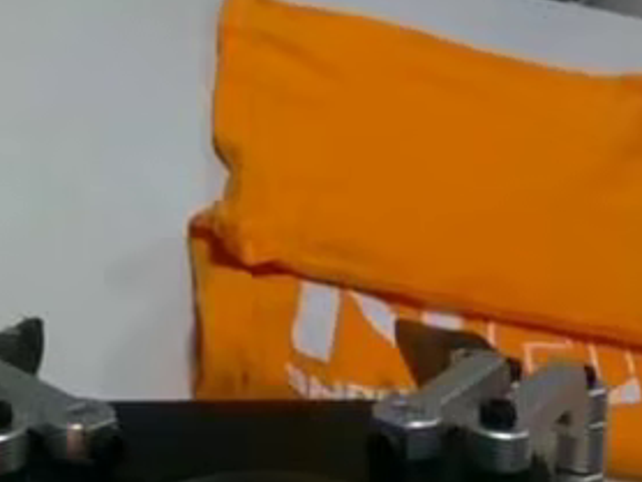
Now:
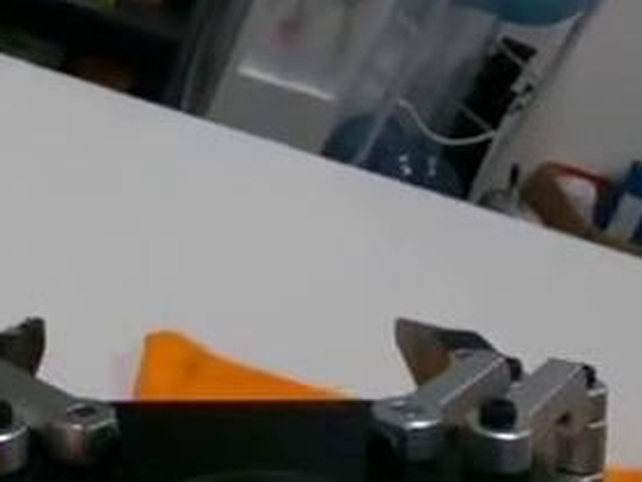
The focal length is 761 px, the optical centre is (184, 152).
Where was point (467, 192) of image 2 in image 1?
hidden
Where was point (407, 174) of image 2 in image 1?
hidden
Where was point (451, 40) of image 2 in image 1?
out of view
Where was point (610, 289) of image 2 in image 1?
out of view
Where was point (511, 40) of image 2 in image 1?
out of view
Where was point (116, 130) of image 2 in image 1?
out of view
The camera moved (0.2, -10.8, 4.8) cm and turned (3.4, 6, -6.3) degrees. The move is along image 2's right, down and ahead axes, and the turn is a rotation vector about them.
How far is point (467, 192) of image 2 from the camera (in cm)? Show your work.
Same point in image 1: hidden, so can't triangulate
Depth by eye ≈ 191.6 cm
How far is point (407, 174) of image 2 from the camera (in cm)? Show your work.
Same point in image 1: hidden, so can't triangulate
Depth by eye ≈ 186.0 cm
